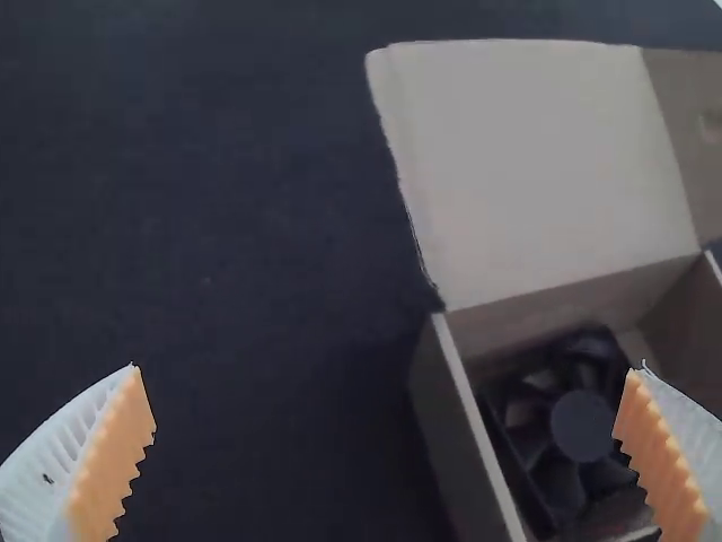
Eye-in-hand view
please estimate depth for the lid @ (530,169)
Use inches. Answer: The lid @ (530,169) sits about 11.9 in away.
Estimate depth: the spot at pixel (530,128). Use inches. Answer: Close to 12.0 in.
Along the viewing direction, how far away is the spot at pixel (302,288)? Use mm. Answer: Roughly 381 mm.
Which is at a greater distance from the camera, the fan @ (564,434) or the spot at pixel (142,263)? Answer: I'd go with the spot at pixel (142,263).
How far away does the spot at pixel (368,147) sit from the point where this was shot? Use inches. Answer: About 17.7 in from the camera.
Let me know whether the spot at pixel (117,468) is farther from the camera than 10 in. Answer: No.
